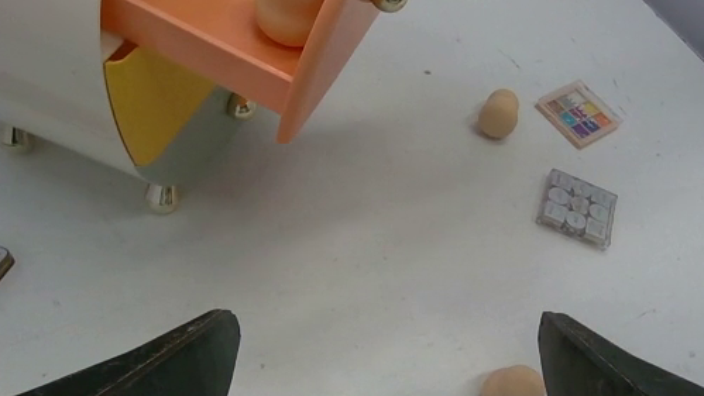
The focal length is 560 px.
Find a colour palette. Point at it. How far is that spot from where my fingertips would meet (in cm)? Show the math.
Where the fingertips would meet: pixel (385, 324), depth ≈ 14.9 cm
Colour palette: pixel (574, 109), depth ≈ 60.4 cm
Ahead = object depth - fingertip depth = 60.4 - 14.9 = 45.5 cm
Right of the fingertips ≈ 19.1 cm
Down from the fingertips ≈ -18.4 cm
Distance = √(ahead² + right² + down²) = √(45.5² + 19.1² + (-18.4)²) = 52.7 cm
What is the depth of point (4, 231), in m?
0.40
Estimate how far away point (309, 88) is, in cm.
27.0
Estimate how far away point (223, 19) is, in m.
0.30
